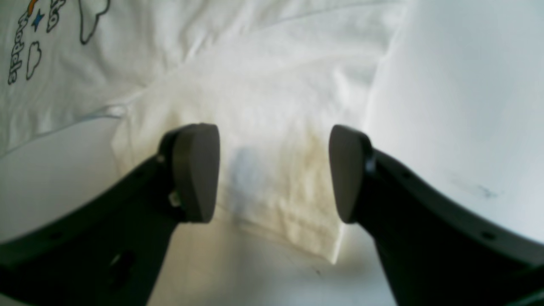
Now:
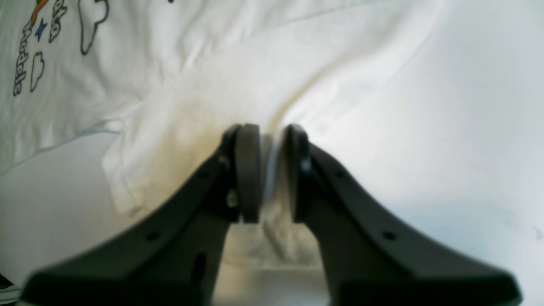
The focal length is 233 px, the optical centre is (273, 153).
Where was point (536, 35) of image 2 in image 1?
[483, 54]
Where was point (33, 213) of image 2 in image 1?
[34, 198]
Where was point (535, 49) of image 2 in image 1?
[481, 64]
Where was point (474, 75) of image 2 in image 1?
[436, 82]
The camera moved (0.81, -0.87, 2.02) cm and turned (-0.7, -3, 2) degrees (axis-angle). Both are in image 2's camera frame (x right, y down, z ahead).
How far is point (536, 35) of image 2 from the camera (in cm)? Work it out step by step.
Same point in image 1: (483, 54)
Lens distortion: too large to triangulate
Estimated depth: about 7.7 cm
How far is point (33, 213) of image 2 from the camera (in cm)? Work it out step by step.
Same point in image 1: (34, 198)
Lens distortion: small
With the camera's turn undone = (34, 198) rotated by (0.7, 3, -2) degrees = (60, 201)
Shift in x = 60 - 33 = 27 px
Pixels from centre = 60 - 273 = -213 px
Depth = (focal length * move right - pixels from centre * move ahead) / shift = (233 * 0.81 - (-213) * 2.02) / 27 = (188.73 - (-430.26)) / 27 = 618.99 / 27 = 22.9 cm
